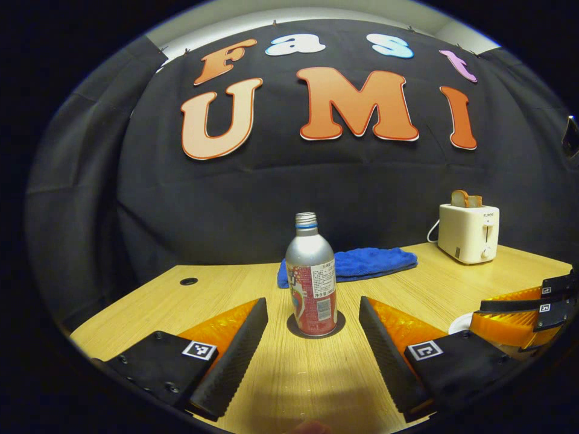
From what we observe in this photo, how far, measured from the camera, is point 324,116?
0.473 metres

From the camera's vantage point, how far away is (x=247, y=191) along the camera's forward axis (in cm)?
53.7

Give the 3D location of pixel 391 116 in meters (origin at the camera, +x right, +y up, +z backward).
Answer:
(0.301, 0.355, -0.452)

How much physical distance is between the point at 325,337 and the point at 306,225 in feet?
0.589

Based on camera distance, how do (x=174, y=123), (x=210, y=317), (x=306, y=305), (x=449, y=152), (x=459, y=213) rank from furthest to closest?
(x=174, y=123) → (x=449, y=152) → (x=459, y=213) → (x=210, y=317) → (x=306, y=305)

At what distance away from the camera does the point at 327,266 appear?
21.2 centimetres

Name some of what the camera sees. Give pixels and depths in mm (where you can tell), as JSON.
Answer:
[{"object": "silver water bottle", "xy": [310, 265]}, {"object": "dark round coaster", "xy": [293, 328], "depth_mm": 248}]

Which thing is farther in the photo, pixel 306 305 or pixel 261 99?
pixel 261 99

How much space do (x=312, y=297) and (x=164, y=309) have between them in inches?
12.82

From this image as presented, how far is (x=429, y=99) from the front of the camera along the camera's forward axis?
43.2 centimetres

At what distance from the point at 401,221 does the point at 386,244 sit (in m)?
0.095

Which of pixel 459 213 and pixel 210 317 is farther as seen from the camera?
pixel 459 213

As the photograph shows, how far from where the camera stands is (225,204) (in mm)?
548

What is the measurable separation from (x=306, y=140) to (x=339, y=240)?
0.338 m

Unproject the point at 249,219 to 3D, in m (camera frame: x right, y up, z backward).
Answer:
(-0.115, -0.009, -0.552)

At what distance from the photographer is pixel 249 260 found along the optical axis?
57.9 centimetres

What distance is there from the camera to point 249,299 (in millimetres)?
357

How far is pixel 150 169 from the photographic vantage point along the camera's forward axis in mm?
548
